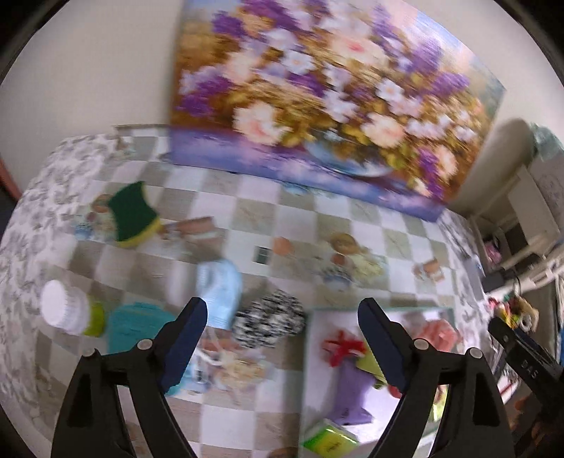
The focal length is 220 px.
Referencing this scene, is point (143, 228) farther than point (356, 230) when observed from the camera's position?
No

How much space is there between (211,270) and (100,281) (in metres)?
0.189

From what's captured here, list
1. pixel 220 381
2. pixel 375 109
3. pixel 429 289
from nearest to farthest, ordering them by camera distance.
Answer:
pixel 220 381 < pixel 375 109 < pixel 429 289

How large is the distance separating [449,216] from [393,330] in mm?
574

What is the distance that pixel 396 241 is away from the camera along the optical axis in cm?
36.8

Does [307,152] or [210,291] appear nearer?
[210,291]

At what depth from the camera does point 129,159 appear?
0.341 meters

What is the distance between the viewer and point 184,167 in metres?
0.354

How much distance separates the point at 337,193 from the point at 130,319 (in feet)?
1.237

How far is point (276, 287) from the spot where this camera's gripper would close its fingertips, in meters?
0.160

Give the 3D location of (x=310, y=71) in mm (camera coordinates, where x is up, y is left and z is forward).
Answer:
(246, -43, 239)

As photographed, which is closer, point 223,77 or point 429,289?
point 223,77

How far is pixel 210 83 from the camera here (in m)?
0.250

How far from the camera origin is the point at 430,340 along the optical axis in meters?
0.250

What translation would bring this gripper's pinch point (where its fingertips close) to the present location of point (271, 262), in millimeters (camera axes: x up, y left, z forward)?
(5, 13, 172)

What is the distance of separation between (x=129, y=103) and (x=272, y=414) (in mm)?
634

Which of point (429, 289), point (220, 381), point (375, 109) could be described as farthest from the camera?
point (429, 289)

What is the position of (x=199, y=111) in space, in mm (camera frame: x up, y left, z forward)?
(209, 130, 283)

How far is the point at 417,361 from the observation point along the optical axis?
0.200 ft

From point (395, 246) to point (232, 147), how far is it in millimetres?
340

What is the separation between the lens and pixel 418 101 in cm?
24.6

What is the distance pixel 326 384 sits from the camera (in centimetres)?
23.4

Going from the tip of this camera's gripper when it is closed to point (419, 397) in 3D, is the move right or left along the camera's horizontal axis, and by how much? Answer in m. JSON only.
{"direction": "right", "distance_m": 0.043}

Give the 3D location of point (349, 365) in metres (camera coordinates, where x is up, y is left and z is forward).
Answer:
(-0.162, -0.090, 0.241)

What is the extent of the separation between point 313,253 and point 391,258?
0.490 feet

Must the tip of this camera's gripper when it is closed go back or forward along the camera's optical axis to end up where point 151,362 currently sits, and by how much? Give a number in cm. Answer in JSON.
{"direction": "back", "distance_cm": 6.9}

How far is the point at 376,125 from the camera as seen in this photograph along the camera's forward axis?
289mm
